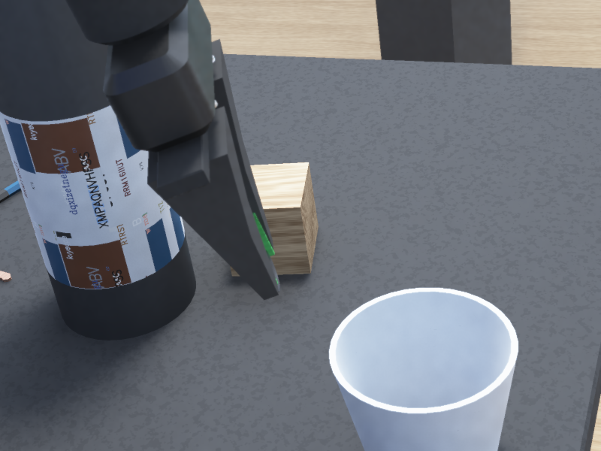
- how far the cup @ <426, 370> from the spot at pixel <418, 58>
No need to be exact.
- Around 1347 mm.
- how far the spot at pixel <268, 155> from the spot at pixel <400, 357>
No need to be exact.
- Around 298 mm.
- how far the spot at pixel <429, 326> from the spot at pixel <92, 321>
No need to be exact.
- Around 221 mm.
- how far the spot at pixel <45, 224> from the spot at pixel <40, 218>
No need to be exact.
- Around 4 mm.
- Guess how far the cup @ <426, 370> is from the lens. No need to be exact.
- 609 mm from the camera.
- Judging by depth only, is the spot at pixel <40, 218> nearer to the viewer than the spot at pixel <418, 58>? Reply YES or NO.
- YES.
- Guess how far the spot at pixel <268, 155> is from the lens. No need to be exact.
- Its depth is about 866 mm.
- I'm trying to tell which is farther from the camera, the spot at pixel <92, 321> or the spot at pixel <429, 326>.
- The farther one is the spot at pixel <92, 321>.
